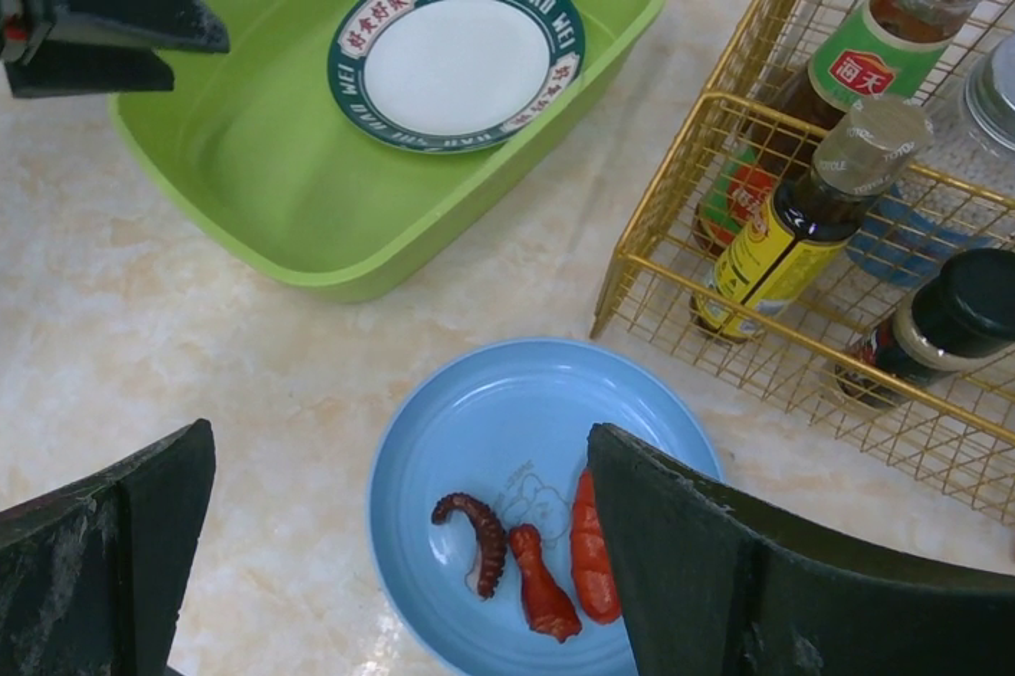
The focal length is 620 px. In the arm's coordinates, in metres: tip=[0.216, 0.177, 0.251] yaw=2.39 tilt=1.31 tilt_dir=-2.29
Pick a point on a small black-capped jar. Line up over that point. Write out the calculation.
Small black-capped jar: pixel (955, 322)
Spot straight below the gripper: (462, 555)
Gap right in the image ≈ 0.211 m
Gap up in the image ≈ 0.070 m
Image right, in the arm's axes = (cos(yaw), sin(yaw)) = (cos(2.39), sin(2.39)) = (-0.731, 0.683)
Image up, in the arm's axes = (-sin(yaw), cos(yaw)) = (-0.683, -0.731)
Move = gap right × image right + gap up × image up = 0.211 × (-0.731, 0.683) + 0.070 × (-0.683, -0.731) = (-0.202, 0.093) m
Target = tip + move = (0.216, 0.177) + (-0.202, 0.093) = (0.014, 0.270) m
Length of the move = √((-0.202)² + 0.093²) = 0.222 m
Lined up already (within 0.02 m)? 0.222 ≥ 0.02, so no
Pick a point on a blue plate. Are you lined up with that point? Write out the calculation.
Blue plate: pixel (485, 437)
Spot straight below the gripper: (462, 555)
Gap right in the image ≈ 0.017 m
Gap up in the image ≈ 0.069 m
Image right, in the arm's axes = (cos(yaw), sin(yaw)) = (cos(2.39), sin(2.39)) = (-0.731, 0.683)
Image up, in the arm's axes = (-sin(yaw), cos(yaw)) = (-0.683, -0.731)
Move = gap right × image right + gap up × image up = 0.017 × (-0.731, 0.683) + 0.069 × (-0.683, -0.731) = (-0.060, -0.039) m
Target = tip + move = (0.216, 0.177) + (-0.060, -0.039) = (0.156, 0.138) m
Length of the move = √((-0.060)² + (-0.039)²) = 0.072 m
Lined up (within 0.02 m)? 0.072 ≥ 0.02, so no
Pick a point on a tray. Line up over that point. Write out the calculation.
Tray: pixel (332, 209)
Spot straight below the gripper: (462, 555)
Gap right in the image ≈ -0.088 m
Gap up in the image ≈ 0.249 m
Image right, in the arm's axes = (cos(yaw), sin(yaw)) = (cos(2.39), sin(2.39)) = (-0.731, 0.683)
Image up, in the arm's axes = (-sin(yaw), cos(yaw)) = (-0.683, -0.731)
Move = gap right × image right + gap up × image up = -0.088 × (-0.731, 0.683) + 0.249 × (-0.683, -0.731) = (-0.106, -0.242) m
Target = tip + move = (0.216, 0.177) + (-0.106, -0.242) = (0.110, -0.065) m
Length of the move = √((-0.106)² + (-0.242)²) = 0.264 m
Lined up already (within 0.02 m)? 0.264 ≥ 0.02, so no
